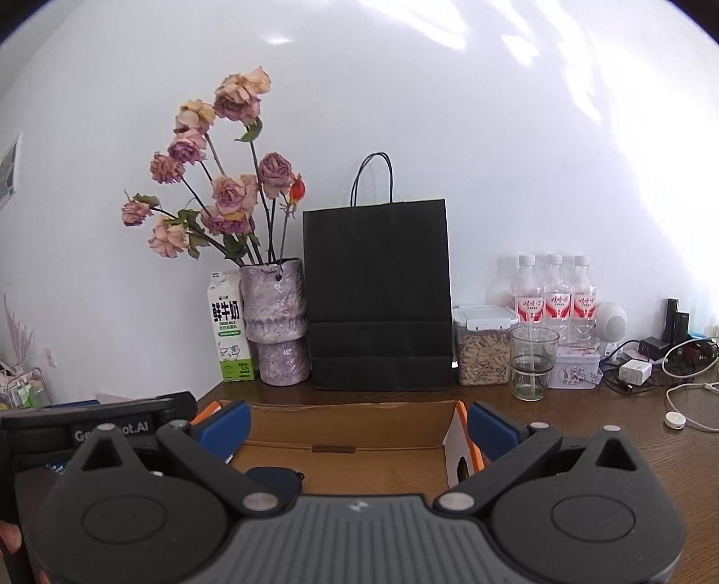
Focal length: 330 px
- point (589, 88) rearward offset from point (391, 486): 11.0 centimeters
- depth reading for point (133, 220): 52.6 centimeters
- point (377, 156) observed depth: 59.1 centimeters
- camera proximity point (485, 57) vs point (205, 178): point (485, 57)
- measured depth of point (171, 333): 80.8 centimeters
